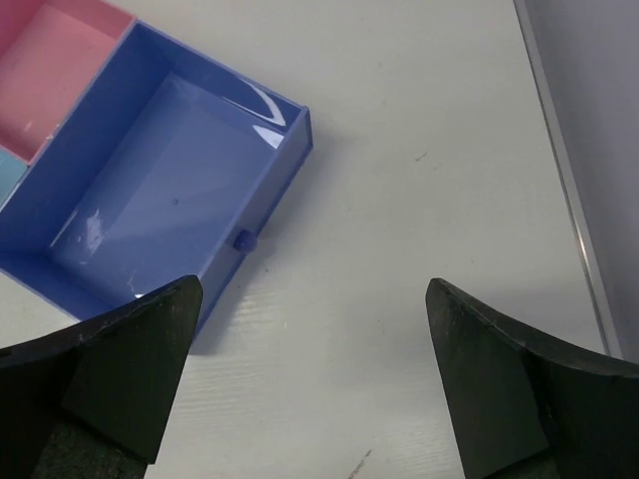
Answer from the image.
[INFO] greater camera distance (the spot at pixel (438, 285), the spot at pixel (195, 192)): The spot at pixel (195, 192).
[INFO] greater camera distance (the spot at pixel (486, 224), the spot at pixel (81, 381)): The spot at pixel (486, 224).
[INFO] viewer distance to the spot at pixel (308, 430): 33.4 centimetres.
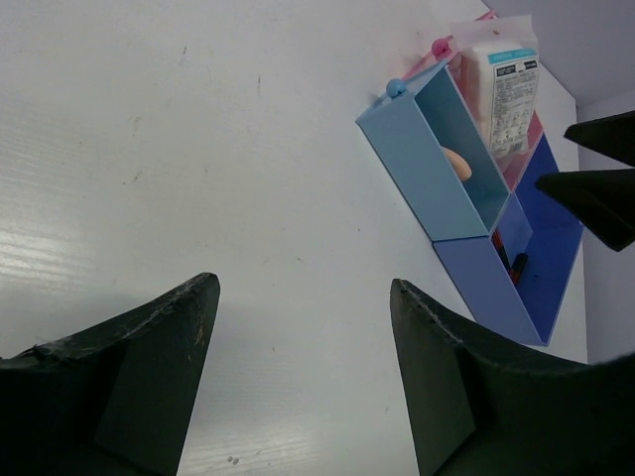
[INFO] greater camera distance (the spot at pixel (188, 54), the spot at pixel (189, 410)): The spot at pixel (188, 54).
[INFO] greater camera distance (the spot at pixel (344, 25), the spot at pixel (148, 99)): The spot at pixel (344, 25).
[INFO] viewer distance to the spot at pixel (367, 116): 38.5 centimetres.
